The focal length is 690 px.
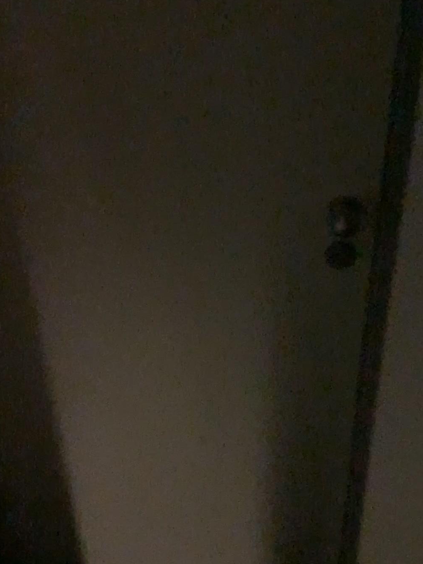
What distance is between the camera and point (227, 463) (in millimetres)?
1500

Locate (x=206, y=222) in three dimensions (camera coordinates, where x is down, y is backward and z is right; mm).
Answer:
(-104, -1206, -10)

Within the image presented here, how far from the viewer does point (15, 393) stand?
4.78 feet

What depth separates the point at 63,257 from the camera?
127cm

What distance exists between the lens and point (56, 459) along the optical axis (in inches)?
61.0

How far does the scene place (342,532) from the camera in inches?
62.5

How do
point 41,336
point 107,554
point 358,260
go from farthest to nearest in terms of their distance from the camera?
point 107,554 → point 41,336 → point 358,260

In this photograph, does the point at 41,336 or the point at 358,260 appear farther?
the point at 41,336

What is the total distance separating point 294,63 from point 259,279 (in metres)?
0.38

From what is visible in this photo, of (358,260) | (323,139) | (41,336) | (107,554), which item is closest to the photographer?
(323,139)

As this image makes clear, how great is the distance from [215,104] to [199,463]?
79 centimetres

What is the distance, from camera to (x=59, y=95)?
3.66 feet

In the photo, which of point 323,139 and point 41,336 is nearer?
point 323,139

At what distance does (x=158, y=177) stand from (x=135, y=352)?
0.37 meters

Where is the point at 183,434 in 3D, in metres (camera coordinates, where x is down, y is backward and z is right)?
(0.33, -1.47, -0.06)

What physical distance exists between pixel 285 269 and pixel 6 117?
537 mm

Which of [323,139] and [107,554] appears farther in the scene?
[107,554]

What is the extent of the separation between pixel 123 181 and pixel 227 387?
18.7 inches

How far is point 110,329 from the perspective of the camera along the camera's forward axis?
1344 mm

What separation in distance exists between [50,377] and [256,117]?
0.69m

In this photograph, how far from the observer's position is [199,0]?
3.34 feet

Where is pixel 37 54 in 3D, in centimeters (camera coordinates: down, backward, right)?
(-35, -109, -27)

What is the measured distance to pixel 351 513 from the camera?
1.55 m
